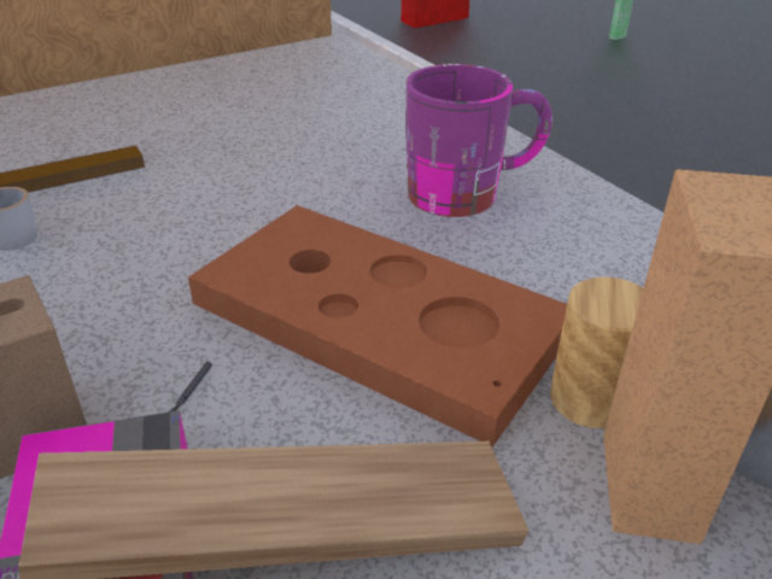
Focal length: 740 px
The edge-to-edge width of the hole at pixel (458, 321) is 43 mm.
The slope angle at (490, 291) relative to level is 0 deg.
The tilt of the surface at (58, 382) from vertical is 0 deg.
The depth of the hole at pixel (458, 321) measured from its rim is 6 mm.
